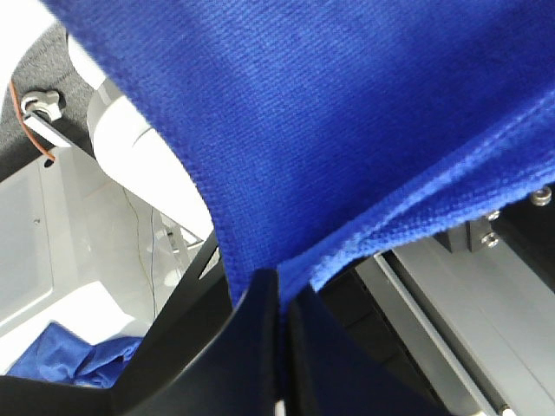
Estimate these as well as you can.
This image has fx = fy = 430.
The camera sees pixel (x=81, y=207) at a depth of 0.81 metres.
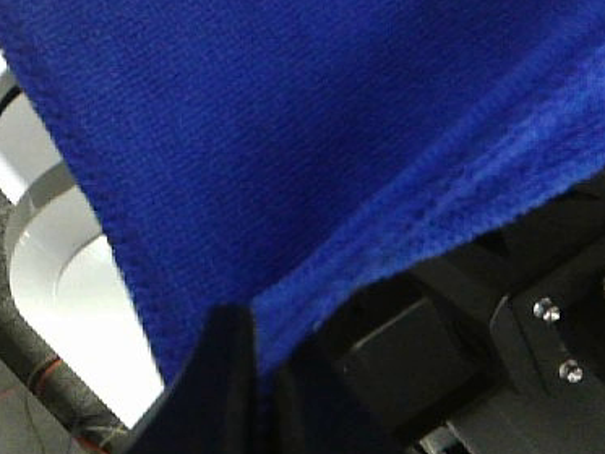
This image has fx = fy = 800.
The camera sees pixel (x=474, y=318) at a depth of 0.32 metres.
